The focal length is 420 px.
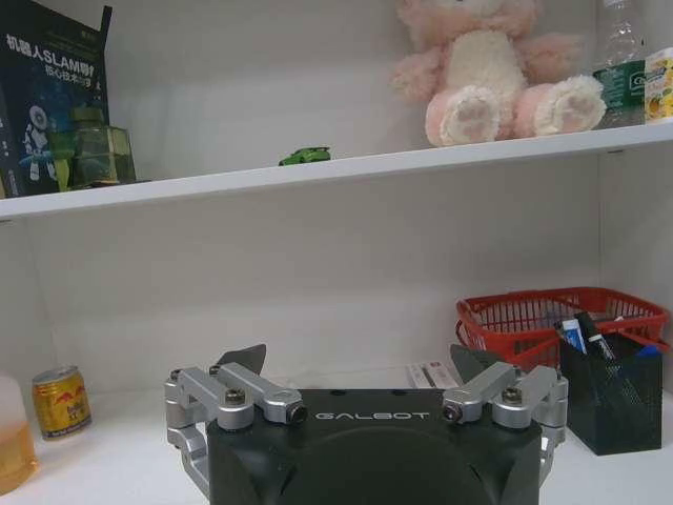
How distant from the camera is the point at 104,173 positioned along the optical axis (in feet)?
1.820

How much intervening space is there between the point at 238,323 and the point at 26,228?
1.294ft

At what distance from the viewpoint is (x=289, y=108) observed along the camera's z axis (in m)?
0.655

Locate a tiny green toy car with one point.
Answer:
[306, 158]

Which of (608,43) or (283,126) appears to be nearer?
(608,43)

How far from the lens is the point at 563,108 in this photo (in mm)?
440

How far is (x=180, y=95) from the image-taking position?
658 mm

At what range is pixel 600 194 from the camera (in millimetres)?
656

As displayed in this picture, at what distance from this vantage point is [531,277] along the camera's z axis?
68.3 cm

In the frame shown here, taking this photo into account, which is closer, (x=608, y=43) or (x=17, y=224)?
(x=608, y=43)

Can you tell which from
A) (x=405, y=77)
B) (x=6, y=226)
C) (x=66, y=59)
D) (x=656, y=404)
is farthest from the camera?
(x=6, y=226)

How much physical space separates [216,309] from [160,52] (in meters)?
0.426

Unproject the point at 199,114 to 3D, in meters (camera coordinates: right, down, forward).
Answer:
(-0.223, -0.232, 0.662)

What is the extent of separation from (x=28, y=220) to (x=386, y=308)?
627 millimetres

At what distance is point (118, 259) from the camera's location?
27.79 inches

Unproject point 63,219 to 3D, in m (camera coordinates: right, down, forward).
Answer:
(-0.468, -0.067, 0.699)

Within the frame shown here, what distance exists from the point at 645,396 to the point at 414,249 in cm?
35.6

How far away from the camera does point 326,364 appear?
72.1 centimetres

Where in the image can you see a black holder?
(610,395)
